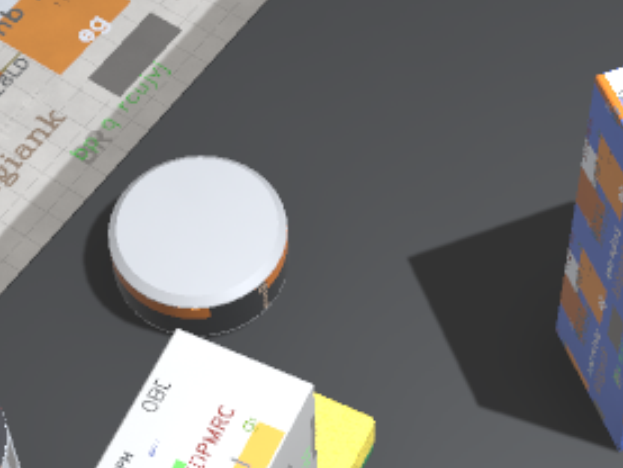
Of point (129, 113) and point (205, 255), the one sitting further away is point (129, 113).
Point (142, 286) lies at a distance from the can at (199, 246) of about three centimetres.
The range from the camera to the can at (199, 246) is ninety-six centimetres.
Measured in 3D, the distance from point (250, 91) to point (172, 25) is ninety-nine centimetres.
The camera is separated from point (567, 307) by ninety-four centimetres.
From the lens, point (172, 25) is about two hundred three centimetres away.
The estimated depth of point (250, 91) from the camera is one hundred five centimetres.
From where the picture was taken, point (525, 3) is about one hundred eight centimetres away.
